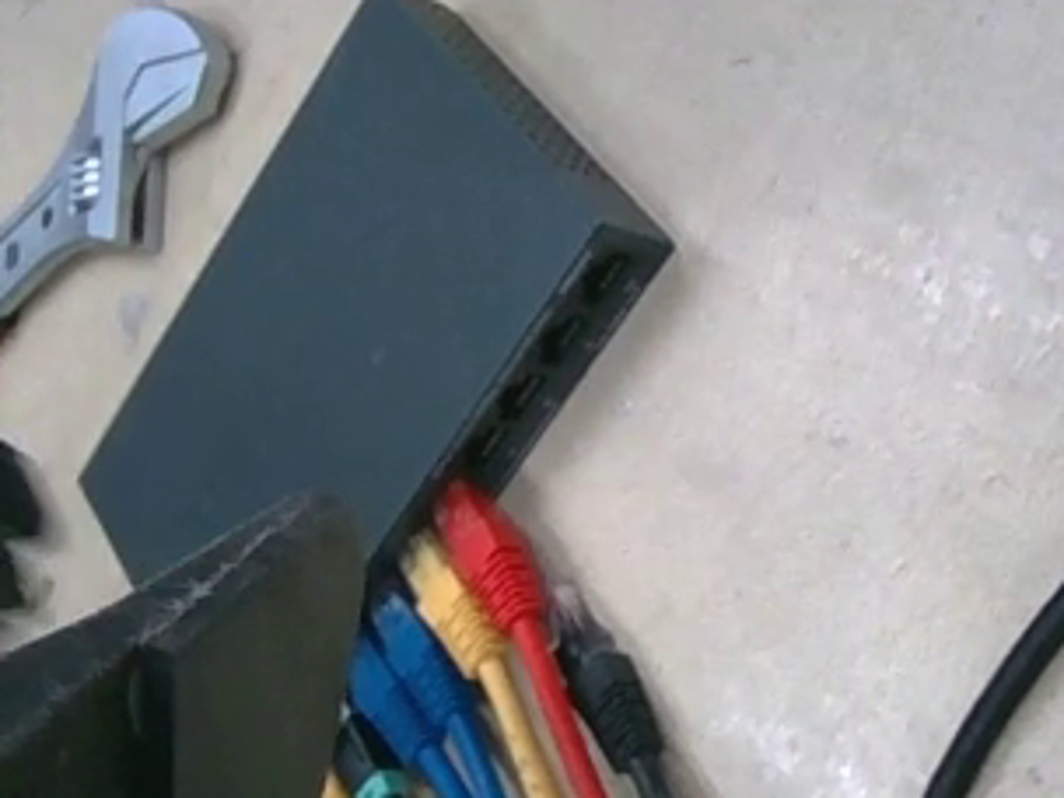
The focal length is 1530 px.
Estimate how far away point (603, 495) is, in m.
0.32
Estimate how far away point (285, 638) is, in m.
0.12
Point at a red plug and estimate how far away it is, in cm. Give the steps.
Position in the image: (484, 544)
Edge pixels: (446, 487), (545, 631)
Size in pixels = √((545 - 446)² + (631 - 487)²) = 175 px
True size ≈ 3.9 cm
Depth = focal length × true size / size in pixels = 1530 × 3.9 / 175 = 34.1 cm
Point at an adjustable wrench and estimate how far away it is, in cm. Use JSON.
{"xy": [166, 61], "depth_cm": 42.0}
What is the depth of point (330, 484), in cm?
33.9
